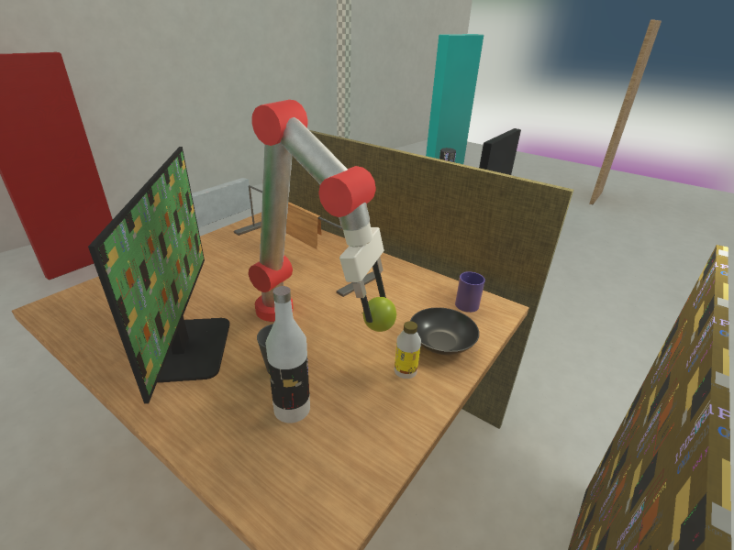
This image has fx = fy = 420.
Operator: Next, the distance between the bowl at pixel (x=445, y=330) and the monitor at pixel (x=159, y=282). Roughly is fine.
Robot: 28 inches
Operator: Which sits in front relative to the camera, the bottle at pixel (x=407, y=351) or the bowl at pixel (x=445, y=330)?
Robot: the bottle
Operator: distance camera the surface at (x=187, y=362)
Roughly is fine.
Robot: 39 inches
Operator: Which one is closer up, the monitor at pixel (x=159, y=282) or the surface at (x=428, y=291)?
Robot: the monitor at pixel (x=159, y=282)
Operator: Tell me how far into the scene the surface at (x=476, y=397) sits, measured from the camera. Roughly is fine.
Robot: 63 inches
